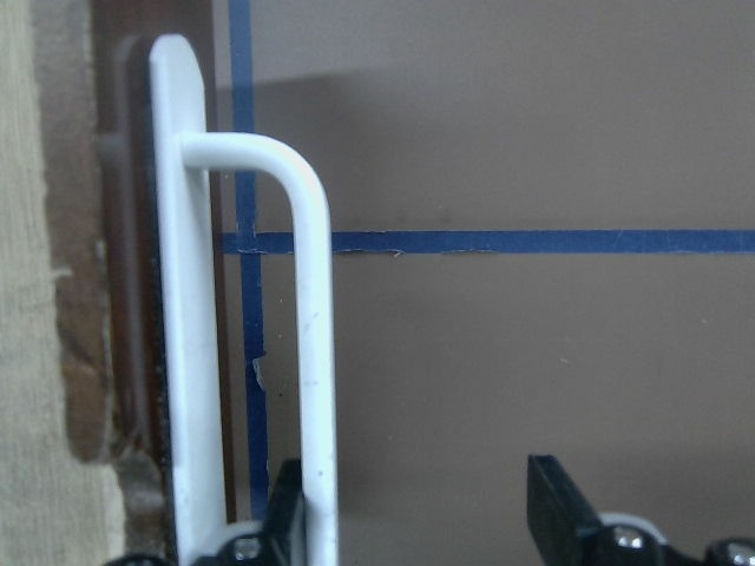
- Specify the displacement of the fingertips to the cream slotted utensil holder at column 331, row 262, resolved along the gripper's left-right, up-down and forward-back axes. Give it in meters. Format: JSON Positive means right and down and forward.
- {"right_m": null, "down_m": null, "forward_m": null}
- The white bar handle at column 312, row 353 on the left side of the tool? Format: JSON
- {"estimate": true}
